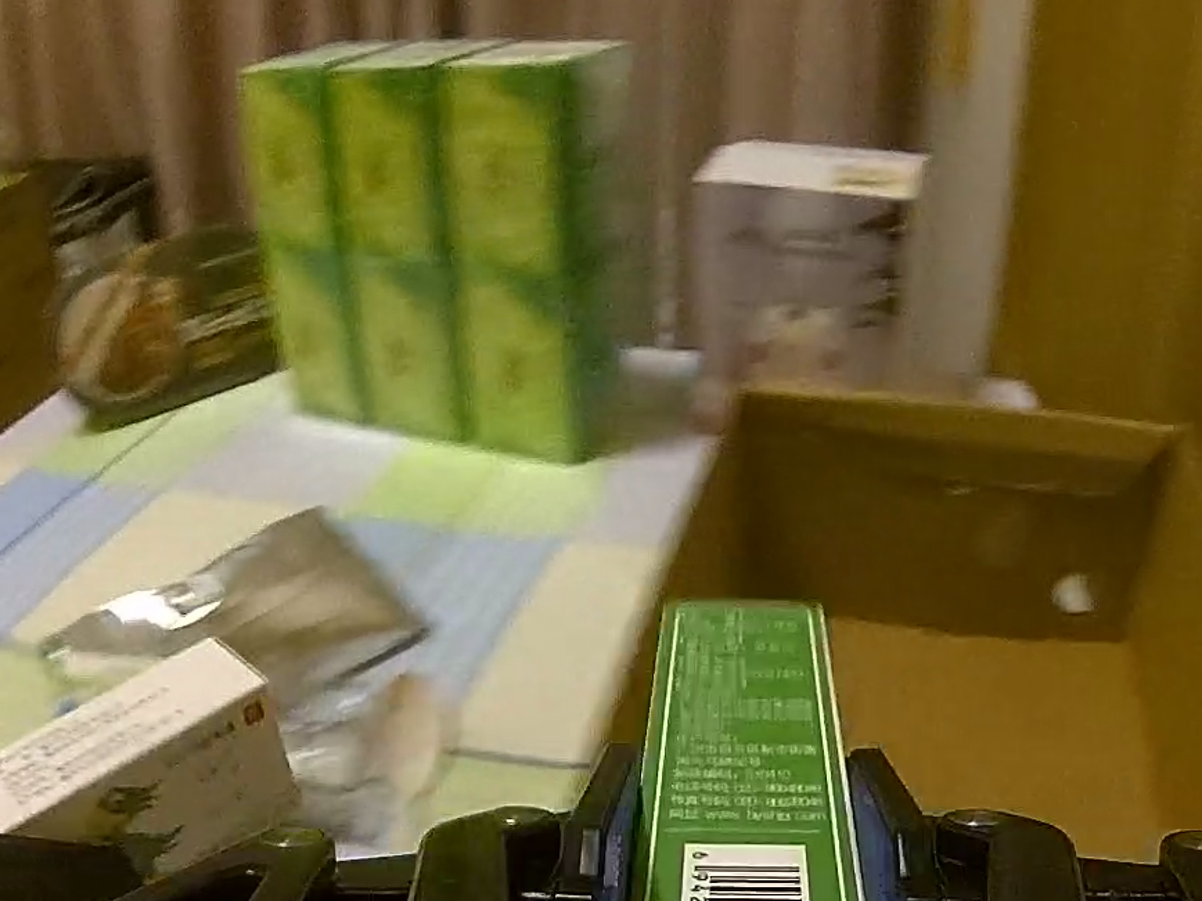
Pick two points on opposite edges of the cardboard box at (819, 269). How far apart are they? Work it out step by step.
True size ≈ 13.2 cm
Opposite edges: (696, 259), (904, 277)
Apparent size = √((904 - 696)² + (277 - 259)²) = 209 px
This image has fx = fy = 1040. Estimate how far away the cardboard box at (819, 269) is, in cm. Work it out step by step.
Depth = focal length × true size / apparent size = 1040 × 13.2 / 209 = 65.7 cm
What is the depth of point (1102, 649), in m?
0.516
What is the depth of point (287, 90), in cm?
58.4
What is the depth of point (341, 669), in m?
0.482
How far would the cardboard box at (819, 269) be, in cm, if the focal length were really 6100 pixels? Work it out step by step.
Depth = focal length × true size / apparent size = 6100 × 13.2 / 209 = 385.3 cm
